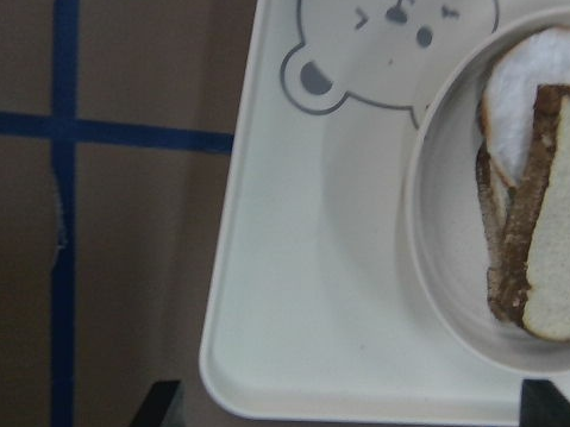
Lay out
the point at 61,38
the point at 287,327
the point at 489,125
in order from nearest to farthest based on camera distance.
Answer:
the point at 61,38 < the point at 489,125 < the point at 287,327

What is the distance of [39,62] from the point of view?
0.254 metres

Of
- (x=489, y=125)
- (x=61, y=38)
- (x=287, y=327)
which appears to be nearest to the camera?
(x=61, y=38)

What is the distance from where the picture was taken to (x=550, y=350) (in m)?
0.302

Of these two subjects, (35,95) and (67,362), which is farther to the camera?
(67,362)

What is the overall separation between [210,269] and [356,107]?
4.39 inches

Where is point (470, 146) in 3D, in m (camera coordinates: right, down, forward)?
(0.097, -0.035, 0.284)

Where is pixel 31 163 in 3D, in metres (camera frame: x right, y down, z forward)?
(-0.118, -0.023, 0.261)

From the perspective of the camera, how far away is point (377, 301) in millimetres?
302

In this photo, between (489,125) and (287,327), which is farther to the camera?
(287,327)

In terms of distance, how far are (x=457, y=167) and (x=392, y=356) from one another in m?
0.112

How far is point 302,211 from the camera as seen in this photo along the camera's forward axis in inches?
11.18

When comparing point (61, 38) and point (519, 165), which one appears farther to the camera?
point (519, 165)

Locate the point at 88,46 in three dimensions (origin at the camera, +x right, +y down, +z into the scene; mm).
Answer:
(-91, -77, 256)

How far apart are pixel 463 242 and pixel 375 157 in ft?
0.219

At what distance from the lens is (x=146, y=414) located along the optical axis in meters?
0.130

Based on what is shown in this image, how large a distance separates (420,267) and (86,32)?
19.7 cm

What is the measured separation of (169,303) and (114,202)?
59 mm

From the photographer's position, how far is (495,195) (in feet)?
0.921

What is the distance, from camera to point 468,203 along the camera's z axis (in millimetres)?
290

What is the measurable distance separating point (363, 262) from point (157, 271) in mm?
107

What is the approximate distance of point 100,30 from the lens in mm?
256

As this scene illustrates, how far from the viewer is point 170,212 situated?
0.276 meters
